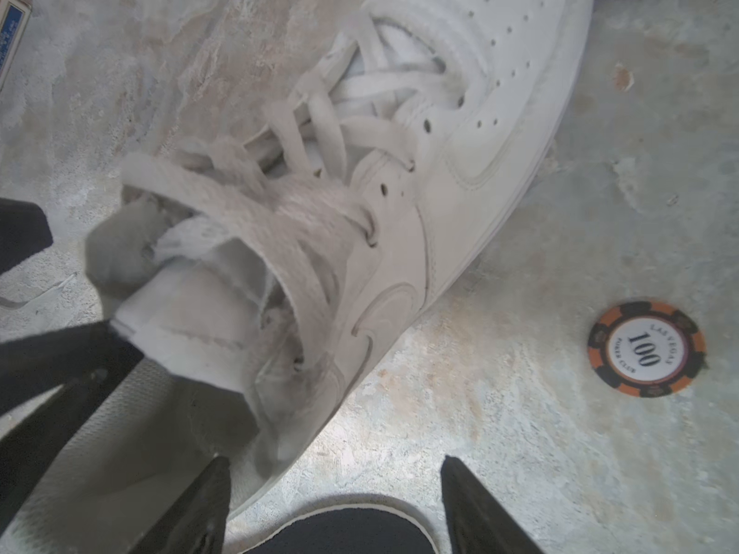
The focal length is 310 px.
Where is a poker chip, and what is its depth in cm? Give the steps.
Pixel: (645, 339)
Endpoints: (646, 301), (646, 397)
Size in pixels = 397 − 301 = 96 px
True size ≈ 4.0 cm
Distance from the camera = focal length × true size ÷ size in pixels = 310 × 4.0 ÷ 96 = 12.9 cm
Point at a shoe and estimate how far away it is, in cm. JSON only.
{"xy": [445, 72], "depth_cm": 10.9}
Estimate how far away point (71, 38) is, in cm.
24.3
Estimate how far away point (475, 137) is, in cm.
11.7
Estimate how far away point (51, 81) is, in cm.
25.3
